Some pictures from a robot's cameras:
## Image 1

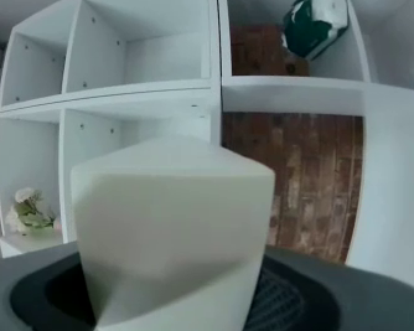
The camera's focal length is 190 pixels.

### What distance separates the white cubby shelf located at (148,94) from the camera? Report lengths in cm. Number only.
30.0

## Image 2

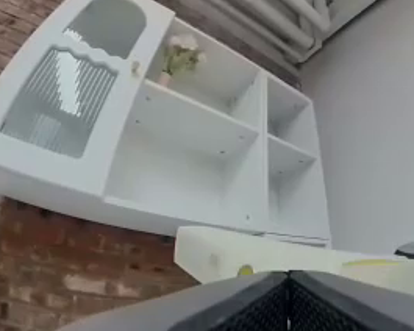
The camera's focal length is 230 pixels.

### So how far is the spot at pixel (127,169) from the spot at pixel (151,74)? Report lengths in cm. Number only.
31.9

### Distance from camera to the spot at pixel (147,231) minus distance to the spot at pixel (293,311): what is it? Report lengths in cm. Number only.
71.8

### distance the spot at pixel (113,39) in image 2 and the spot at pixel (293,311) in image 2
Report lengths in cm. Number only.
74.7

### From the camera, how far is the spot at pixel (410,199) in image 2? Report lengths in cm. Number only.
74.3

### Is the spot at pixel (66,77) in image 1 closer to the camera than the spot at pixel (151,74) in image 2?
Yes.

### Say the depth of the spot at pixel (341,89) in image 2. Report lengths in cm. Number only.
127.1

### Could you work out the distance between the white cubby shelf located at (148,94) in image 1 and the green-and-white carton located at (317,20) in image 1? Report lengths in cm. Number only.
34.8

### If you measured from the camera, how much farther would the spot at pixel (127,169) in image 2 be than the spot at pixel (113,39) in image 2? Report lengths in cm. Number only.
15.0

